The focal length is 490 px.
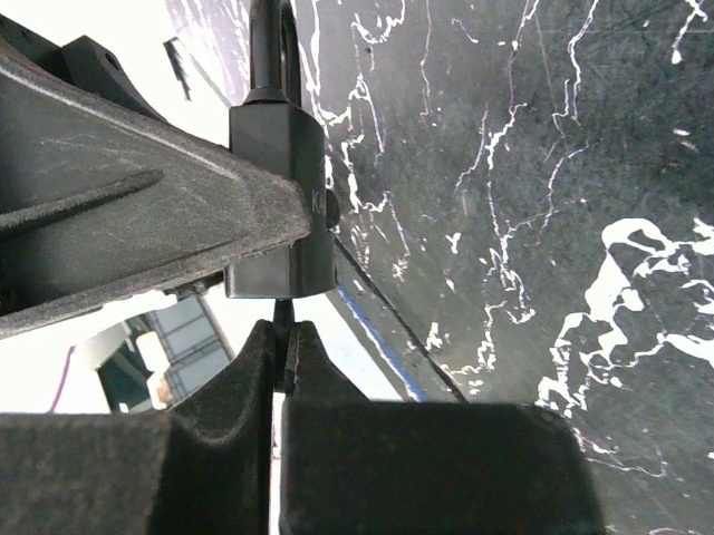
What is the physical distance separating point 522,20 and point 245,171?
0.316ft

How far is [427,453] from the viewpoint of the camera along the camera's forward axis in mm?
32

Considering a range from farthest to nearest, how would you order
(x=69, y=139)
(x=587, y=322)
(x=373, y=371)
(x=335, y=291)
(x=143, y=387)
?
(x=143, y=387) → (x=373, y=371) → (x=335, y=291) → (x=587, y=322) → (x=69, y=139)

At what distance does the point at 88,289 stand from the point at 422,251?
0.200 m

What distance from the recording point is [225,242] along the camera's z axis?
107mm

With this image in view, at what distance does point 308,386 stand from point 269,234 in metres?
0.036

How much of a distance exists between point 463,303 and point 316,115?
152 millimetres

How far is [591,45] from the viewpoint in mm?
131

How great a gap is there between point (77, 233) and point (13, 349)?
0.386 m

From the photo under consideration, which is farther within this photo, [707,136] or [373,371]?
[373,371]

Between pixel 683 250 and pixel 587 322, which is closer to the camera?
pixel 683 250

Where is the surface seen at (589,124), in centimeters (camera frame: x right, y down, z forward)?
(6.6, -4.1, 14.4)

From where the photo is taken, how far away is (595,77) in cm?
13.5

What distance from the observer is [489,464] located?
3.2cm

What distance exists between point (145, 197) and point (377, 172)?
186mm

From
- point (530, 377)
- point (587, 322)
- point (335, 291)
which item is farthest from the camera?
point (335, 291)

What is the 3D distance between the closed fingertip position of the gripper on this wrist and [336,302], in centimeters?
37.4

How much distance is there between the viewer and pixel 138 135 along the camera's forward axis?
106 mm

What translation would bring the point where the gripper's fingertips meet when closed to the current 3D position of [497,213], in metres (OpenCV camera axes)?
(0.078, -0.041, 0.055)

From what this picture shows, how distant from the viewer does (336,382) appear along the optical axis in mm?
90

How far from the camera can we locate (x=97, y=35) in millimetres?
572

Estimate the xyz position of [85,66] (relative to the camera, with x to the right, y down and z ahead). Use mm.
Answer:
(-103, -76, 174)

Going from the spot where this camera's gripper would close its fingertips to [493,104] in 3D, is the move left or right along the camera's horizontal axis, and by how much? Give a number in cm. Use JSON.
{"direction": "right", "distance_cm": 6.9}

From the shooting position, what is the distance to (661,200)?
0.449 feet

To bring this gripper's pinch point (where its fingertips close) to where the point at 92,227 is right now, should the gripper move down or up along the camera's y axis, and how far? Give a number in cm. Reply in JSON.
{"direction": "up", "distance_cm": 2.8}

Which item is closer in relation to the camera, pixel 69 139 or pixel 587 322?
pixel 69 139

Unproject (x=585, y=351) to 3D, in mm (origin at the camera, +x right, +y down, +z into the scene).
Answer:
(89, 33, 198)
